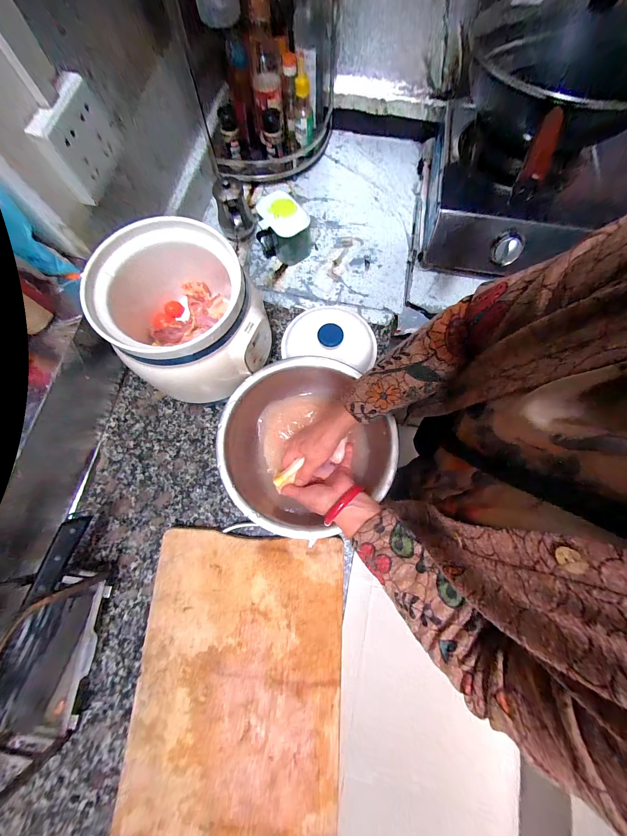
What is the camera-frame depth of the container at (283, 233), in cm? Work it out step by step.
Edge pixels: (283, 191), (283, 264)
Actual span across the view ≈ 15.9 cm
Apparent span = 264 − 191 = 73 px
Focal length ≈ 280 px
Depth = focal length × actual span ÷ apparent span = 280 × 15.9 ÷ 73 = 61.0 cm
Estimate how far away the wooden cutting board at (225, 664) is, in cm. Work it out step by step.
Edge pixels: (214, 530), (214, 835)
Actual span across the view ≈ 45.8 cm
Apparent span = 835 − 530 = 305 px
Depth = focal length × actual span ÷ apparent span = 280 × 45.8 ÷ 305 = 42.0 cm
